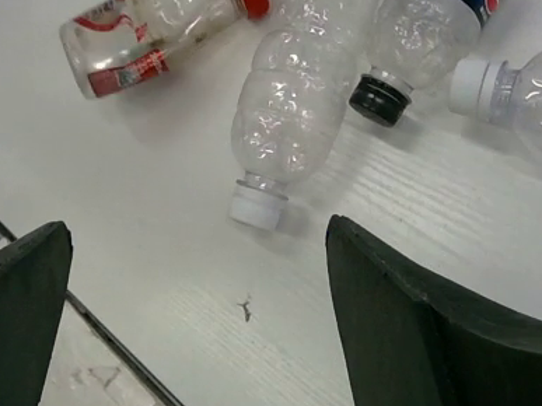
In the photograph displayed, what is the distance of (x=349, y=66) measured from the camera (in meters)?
0.323

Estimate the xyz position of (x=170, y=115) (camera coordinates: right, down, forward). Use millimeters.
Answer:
(-77, -66, 412)

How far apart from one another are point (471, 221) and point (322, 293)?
0.093 meters

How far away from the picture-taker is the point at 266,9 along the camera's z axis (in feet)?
1.267

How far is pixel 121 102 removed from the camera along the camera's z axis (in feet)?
1.422

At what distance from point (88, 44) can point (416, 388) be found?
34.9cm

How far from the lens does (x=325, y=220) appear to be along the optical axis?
347 mm

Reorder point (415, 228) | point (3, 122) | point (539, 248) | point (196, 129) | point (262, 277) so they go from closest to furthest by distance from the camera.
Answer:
1. point (539, 248)
2. point (415, 228)
3. point (262, 277)
4. point (196, 129)
5. point (3, 122)

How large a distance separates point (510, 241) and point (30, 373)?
0.259 meters

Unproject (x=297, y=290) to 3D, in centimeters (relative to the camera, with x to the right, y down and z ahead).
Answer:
(1.5, 5.3, 34.4)

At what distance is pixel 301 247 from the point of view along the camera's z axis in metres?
0.349

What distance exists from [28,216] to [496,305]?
1.390 ft

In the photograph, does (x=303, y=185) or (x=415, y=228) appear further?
(x=303, y=185)

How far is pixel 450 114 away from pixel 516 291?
10.5 cm

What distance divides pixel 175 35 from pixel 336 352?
230mm

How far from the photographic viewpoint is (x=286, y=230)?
0.355 metres

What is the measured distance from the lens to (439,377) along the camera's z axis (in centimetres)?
7.9

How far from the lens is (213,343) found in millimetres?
357

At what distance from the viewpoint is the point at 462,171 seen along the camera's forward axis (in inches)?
12.71

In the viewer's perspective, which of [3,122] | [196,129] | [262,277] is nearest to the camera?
[262,277]

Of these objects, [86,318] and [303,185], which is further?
[86,318]

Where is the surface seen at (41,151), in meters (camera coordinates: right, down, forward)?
(-0.197, -0.043, 0.456)
